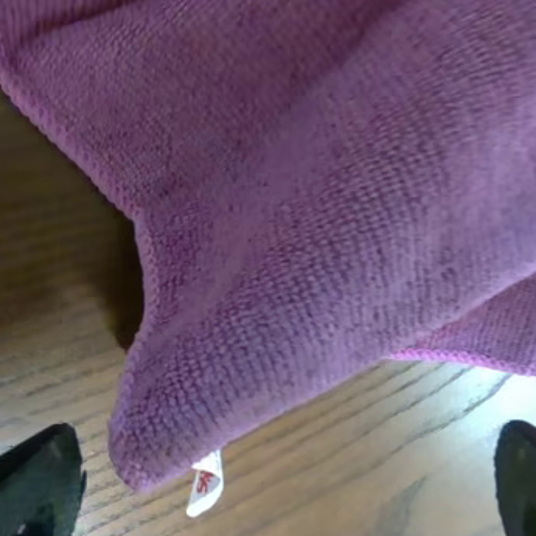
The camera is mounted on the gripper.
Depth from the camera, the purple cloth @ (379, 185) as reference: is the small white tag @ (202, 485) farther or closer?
farther
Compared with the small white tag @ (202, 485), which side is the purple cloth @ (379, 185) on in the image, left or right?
right
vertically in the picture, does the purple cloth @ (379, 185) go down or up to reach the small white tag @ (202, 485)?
down
